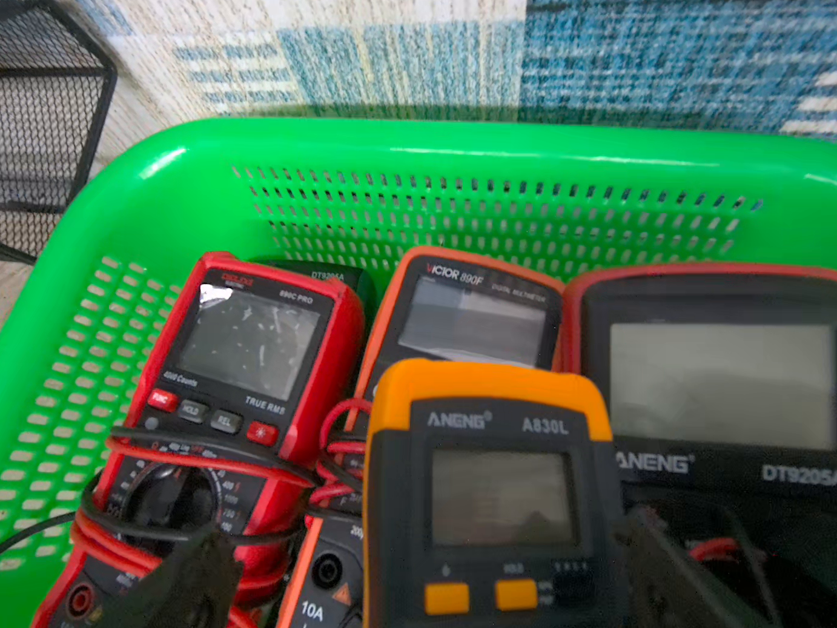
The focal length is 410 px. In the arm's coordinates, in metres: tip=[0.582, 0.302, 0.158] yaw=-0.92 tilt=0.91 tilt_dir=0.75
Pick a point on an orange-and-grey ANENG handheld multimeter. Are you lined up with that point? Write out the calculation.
Orange-and-grey ANENG handheld multimeter: at (499, 498)
Going straight down, the gripper lands at: (429, 549)
Offset right in the image ≈ 0.017 m
Offset up in the image ≈ 0.011 m
Image right, in the arm's axes = (cos(yaw), sin(yaw)) = (cos(-0.92), sin(-0.92)) = (0.606, -0.796)
Image up, in the arm's axes = (-sin(yaw), cos(yaw)) = (0.796, 0.606)
Move = offset right * image right + offset up * image up = 0.017 * (0.606, -0.796) + 0.011 * (0.796, 0.606) = (0.019, -0.007) m
Goal = tip + move = (0.582, 0.302) + (0.019, -0.007) = (0.601, 0.295) m
Length of the move = sqrt(0.019^2 + (-0.007)^2) = 0.02025 m
Lined up (within 0.02 m)? 0.02025 >= 0.02, so no
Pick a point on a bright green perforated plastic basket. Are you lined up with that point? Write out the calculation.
Bright green perforated plastic basket: at (480, 143)
Going straight down, the gripper lands at: (429, 549)
Offset right in the image ≈ 0.018 m
Offset up in the image ≈ 0.144 m
Image right, in the arm's axes = (cos(yaw), sin(yaw)) = (cos(-0.92), sin(-0.92)) = (0.606, -0.796)
Image up, in the arm's axes = (-sin(yaw), cos(yaw)) = (0.796, 0.606)
Move = offset right * image right + offset up * image up = 0.018 * (0.606, -0.796) + 0.144 * (0.796, 0.606) = (0.126, 0.073) m
Goal = tip + move = (0.582, 0.302) + (0.126, 0.073) = (0.708, 0.375) m
Length of the move = sqrt(0.126^2 + 0.073^2) = 0.146 m
Lined up (within 0.02 m)? 0.146 >= 0.02, so no
